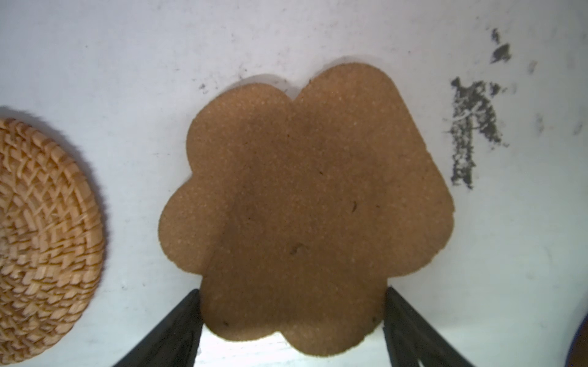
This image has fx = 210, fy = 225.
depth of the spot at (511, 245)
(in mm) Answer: The camera is separated from the spot at (511, 245) by 97 mm.
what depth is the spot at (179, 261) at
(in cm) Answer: The range from the camera to the spot at (179, 261) is 9.1 cm.
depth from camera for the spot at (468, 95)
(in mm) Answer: Relative to the camera, the spot at (468, 95) sits at a depth of 95 mm.
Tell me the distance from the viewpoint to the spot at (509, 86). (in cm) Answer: The estimated depth of the spot at (509, 86) from the camera is 9.5 cm.
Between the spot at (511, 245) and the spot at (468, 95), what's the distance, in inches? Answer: Measured point to point, the spot at (511, 245) and the spot at (468, 95) are 2.7 in apart.
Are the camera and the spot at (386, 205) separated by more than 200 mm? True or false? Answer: false
